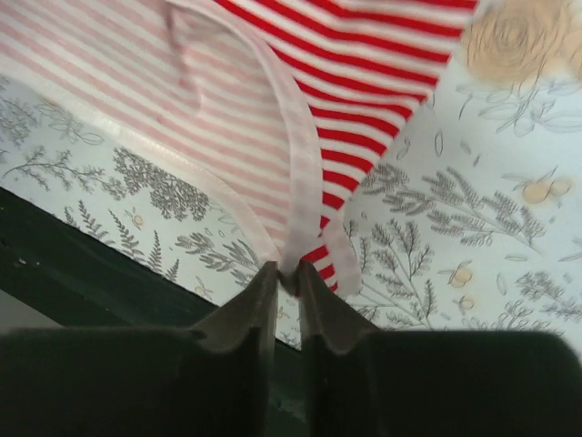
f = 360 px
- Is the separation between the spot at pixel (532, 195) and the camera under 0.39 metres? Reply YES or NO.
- YES
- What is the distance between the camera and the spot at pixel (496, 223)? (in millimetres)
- 196 millimetres
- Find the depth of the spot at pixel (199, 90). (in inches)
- 7.8 inches
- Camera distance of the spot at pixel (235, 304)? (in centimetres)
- 9.6 centimetres
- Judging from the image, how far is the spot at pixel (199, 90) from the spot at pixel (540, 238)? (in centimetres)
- 20.4 centimetres
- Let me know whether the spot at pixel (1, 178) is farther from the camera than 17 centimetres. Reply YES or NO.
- YES
